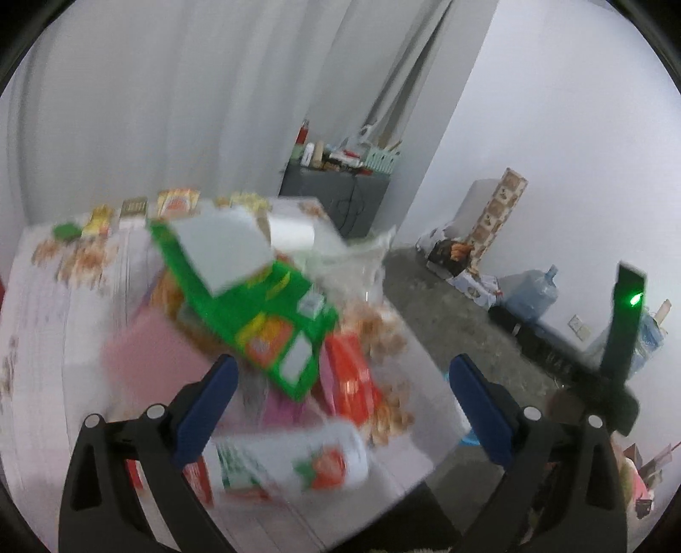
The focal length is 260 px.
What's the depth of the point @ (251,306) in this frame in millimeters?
about 257mm
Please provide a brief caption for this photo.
Assorted packages on a table before a robotic gripper
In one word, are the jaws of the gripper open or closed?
Open
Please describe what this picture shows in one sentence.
A black gripper is positioned in front of a light-coloured table piled with colourful packages, in a room with pale curtains, a grey cabinet and a white wall.
